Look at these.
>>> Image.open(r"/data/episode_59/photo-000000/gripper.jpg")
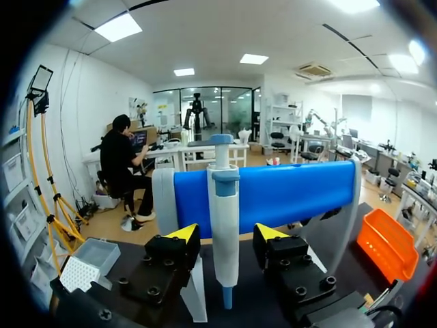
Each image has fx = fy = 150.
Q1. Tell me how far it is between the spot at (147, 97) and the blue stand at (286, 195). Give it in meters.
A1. 5.64 metres

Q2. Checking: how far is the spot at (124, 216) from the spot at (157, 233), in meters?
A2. 0.59 metres

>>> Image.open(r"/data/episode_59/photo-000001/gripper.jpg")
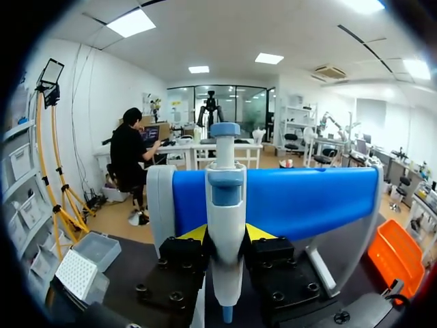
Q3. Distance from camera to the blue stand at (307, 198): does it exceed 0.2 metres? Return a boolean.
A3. false

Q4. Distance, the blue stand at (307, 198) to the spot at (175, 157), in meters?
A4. 3.37 metres

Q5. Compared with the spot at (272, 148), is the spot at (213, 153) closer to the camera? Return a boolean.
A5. true

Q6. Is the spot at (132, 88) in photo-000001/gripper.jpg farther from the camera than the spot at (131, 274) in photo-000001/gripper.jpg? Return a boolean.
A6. true

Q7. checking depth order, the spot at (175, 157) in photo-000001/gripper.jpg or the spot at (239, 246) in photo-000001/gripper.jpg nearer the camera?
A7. the spot at (239, 246) in photo-000001/gripper.jpg

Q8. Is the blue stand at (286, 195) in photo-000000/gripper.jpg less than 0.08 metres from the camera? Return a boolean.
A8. false

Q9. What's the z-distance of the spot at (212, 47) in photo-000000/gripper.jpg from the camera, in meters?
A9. 2.19 metres

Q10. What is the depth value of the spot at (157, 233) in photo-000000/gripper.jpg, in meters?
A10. 1.31 metres

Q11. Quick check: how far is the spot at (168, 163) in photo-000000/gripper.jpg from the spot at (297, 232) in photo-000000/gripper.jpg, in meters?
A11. 3.11 metres

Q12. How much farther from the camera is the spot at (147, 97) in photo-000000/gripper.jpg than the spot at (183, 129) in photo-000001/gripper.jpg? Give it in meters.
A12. 0.61 metres

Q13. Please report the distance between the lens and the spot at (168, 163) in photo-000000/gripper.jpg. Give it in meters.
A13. 3.09 metres

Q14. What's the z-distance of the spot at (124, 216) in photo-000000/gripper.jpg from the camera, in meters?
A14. 1.48 metres

